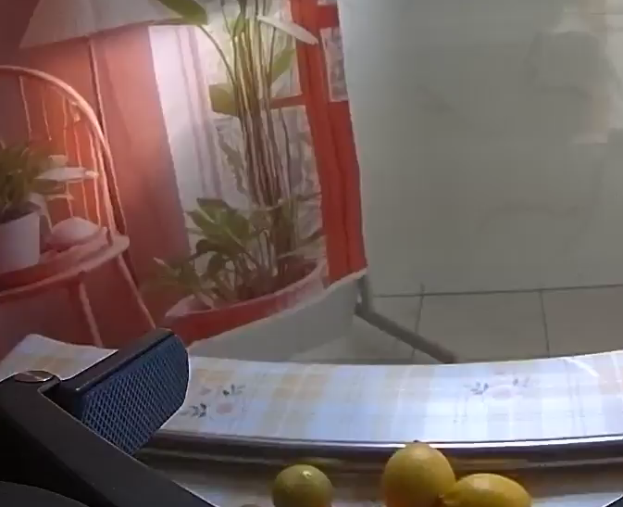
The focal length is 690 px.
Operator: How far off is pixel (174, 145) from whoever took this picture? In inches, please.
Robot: 47.5 inches
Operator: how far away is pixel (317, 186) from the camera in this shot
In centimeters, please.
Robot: 138.7 centimeters
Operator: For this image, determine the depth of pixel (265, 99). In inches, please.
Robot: 50.0 inches
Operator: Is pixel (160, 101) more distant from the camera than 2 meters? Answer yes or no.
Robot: No
